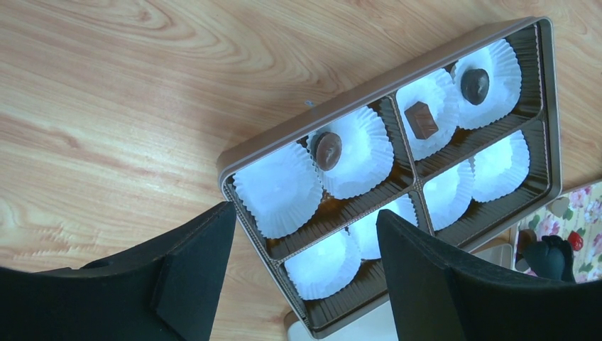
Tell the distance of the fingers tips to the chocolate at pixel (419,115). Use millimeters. 207
